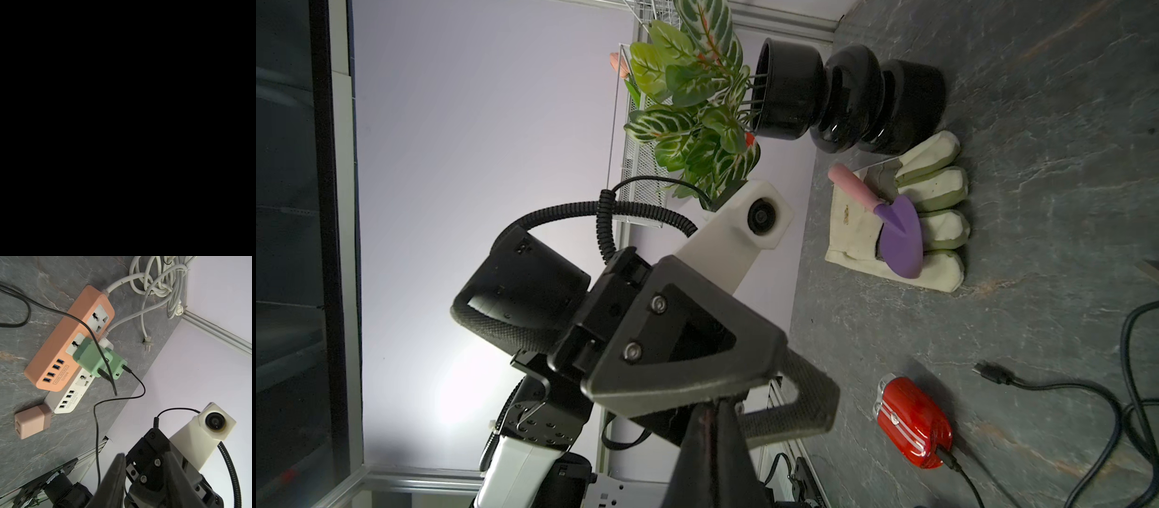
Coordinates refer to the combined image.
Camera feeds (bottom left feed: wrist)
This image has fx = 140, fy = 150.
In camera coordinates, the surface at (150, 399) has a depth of 0.716 meters.
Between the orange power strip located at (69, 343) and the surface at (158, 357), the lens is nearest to the orange power strip located at (69, 343).
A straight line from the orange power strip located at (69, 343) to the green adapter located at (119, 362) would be 0.088 meters long.
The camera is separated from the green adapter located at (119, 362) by 0.263 meters.
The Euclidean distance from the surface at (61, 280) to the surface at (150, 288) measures 0.188 meters.
